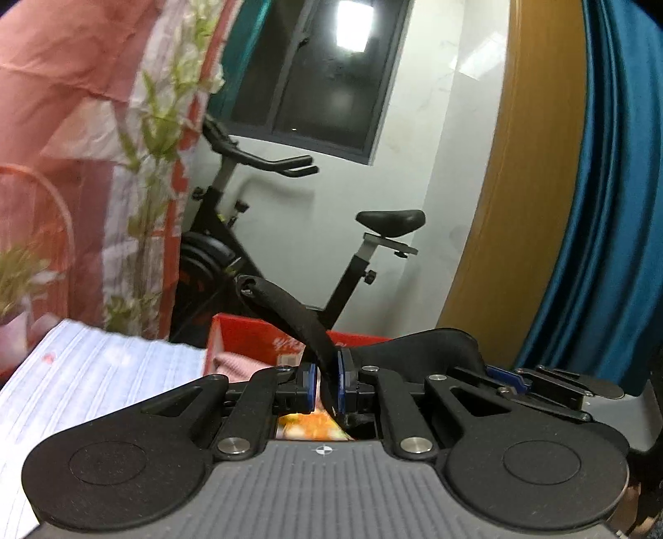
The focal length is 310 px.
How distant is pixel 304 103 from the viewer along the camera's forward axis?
130.3 cm

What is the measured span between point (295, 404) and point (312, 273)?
128.9 centimetres

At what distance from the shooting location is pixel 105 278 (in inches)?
23.89

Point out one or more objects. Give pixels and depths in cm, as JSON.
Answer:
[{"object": "exercise bike", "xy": [230, 243], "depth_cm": 107.5}, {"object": "red box", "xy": [232, 336], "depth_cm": 43.7}, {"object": "checked tablecloth", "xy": [104, 373], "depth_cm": 38.2}]

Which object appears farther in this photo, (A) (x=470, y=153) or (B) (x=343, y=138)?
(B) (x=343, y=138)

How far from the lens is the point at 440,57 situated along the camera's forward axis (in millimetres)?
1101

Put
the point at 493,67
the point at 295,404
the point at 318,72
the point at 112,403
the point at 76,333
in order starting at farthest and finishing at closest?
the point at 318,72
the point at 493,67
the point at 76,333
the point at 112,403
the point at 295,404

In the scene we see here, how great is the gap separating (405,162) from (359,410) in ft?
4.357

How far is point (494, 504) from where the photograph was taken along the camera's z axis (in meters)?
0.038

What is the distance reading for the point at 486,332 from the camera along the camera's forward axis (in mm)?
800

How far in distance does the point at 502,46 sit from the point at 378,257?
1025 mm

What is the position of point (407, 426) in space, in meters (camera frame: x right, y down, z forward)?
(0.020, 0.035, 0.067)

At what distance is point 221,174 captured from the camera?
3.303ft

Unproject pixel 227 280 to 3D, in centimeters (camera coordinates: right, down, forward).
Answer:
(-34.7, -0.2, 107.5)

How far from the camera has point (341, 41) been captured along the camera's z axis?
3.969 feet

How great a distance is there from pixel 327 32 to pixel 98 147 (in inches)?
52.05

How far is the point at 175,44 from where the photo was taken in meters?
0.537

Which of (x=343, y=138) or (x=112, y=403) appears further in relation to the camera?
(x=343, y=138)
